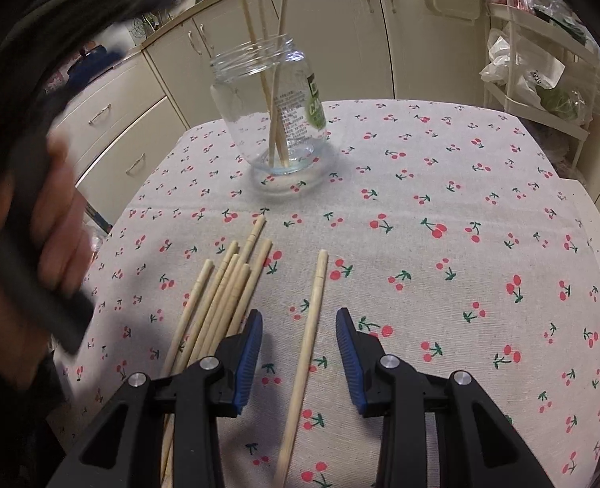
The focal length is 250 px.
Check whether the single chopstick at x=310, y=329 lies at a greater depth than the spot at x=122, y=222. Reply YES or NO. NO
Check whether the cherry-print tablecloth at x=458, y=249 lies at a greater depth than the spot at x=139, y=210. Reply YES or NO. NO
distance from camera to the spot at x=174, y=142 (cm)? Depth: 117.4 cm.
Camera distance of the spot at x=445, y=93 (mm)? The camera is 644 mm from the spot at x=445, y=93.
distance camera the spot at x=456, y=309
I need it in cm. 11.0 cm.
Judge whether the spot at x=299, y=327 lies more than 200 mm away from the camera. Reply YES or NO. NO
